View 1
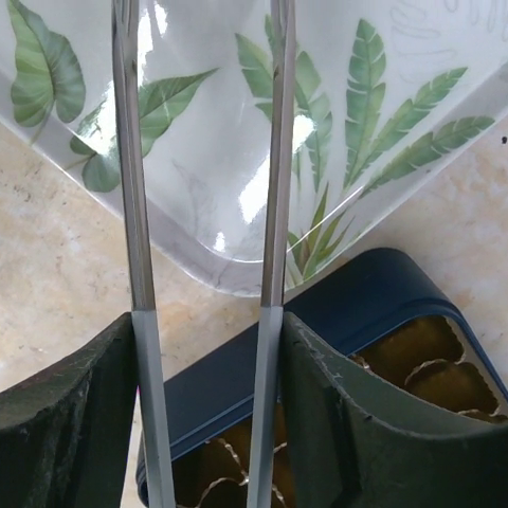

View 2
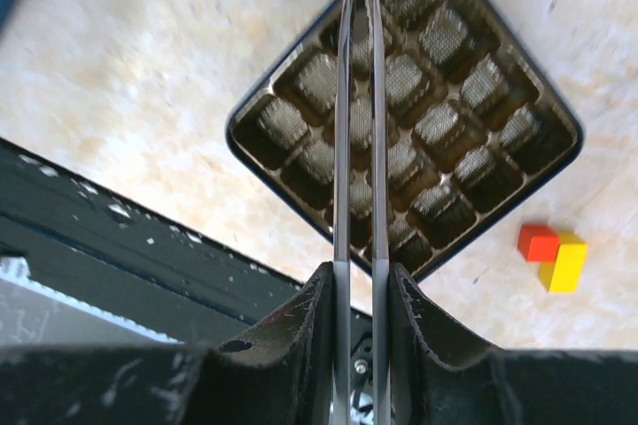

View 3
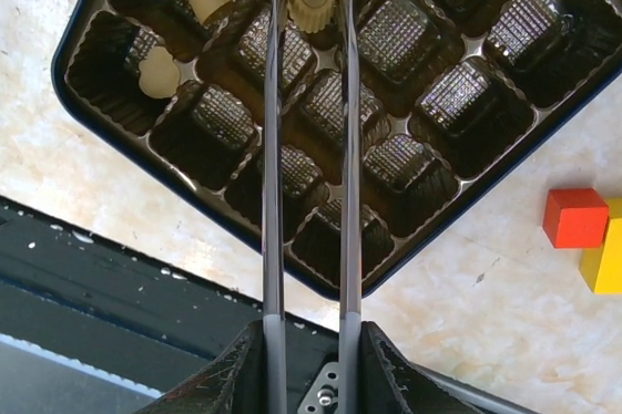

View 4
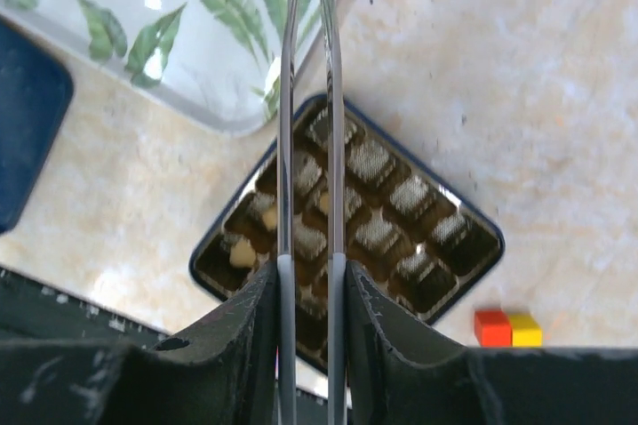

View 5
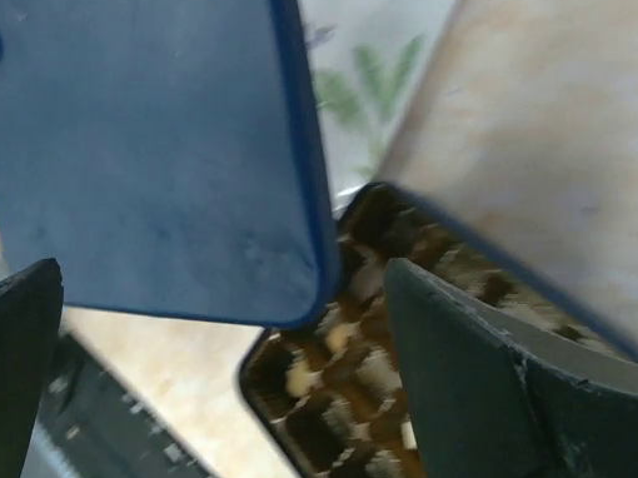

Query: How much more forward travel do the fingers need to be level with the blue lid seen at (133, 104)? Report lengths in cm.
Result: 7.1
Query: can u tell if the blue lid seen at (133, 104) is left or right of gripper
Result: left
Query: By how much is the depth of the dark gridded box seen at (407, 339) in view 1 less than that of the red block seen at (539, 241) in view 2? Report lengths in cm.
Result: 11.1
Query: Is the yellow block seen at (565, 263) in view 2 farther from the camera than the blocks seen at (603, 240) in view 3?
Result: Yes.
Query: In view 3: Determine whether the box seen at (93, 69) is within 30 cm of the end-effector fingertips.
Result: Yes.
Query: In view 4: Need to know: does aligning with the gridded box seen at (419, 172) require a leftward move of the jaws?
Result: No.
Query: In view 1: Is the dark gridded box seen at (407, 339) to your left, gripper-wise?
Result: No.
